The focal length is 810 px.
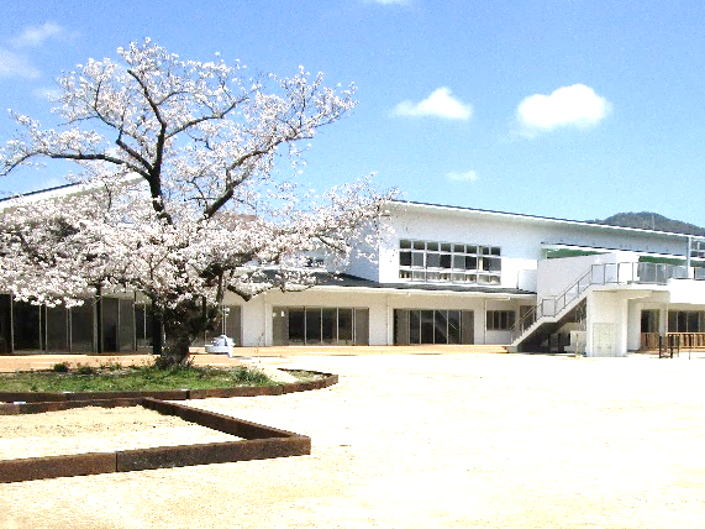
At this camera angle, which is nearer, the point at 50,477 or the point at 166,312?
the point at 50,477

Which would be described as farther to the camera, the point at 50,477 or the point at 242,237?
the point at 242,237

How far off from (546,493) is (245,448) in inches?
132

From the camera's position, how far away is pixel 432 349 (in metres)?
37.8

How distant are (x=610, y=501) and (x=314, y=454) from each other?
142 inches

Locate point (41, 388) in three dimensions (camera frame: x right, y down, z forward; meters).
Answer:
(-5.90, 2.36, 15.67)

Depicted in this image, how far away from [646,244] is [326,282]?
23163 millimetres

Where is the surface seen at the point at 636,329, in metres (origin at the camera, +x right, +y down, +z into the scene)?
(14.39, 3.29, 40.11)

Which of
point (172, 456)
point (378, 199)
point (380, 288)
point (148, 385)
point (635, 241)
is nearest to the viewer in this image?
point (172, 456)

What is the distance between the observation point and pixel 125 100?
19198mm

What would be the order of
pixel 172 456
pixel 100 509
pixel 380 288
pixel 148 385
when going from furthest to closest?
pixel 380 288
pixel 148 385
pixel 172 456
pixel 100 509

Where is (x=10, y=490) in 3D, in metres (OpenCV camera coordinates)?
(-3.07, 2.03, 7.42)

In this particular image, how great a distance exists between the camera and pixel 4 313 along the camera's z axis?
27.7m

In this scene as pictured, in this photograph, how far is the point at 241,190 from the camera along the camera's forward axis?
20.6 meters

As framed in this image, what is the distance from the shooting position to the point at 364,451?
969cm

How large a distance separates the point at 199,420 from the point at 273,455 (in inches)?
129

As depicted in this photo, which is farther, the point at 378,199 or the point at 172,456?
the point at 378,199

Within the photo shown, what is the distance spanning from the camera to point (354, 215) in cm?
1997

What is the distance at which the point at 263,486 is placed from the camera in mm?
7666

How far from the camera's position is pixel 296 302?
36.3 meters

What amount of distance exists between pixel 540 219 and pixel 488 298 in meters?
5.41

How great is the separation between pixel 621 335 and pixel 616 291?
6.85ft

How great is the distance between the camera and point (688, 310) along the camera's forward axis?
42.6 metres
